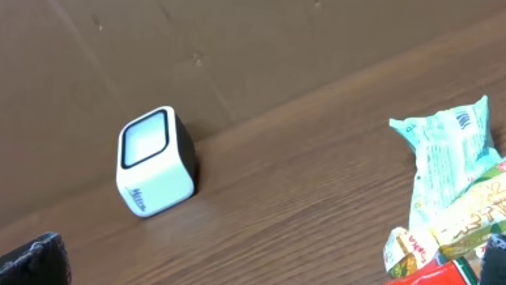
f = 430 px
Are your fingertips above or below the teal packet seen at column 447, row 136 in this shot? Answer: below
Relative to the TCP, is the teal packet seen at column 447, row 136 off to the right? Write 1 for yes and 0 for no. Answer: 1
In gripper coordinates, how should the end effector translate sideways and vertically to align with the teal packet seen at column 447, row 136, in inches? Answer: right by 5.6 in / down by 3.9 in
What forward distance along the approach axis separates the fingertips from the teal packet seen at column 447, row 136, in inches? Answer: 9.2 in
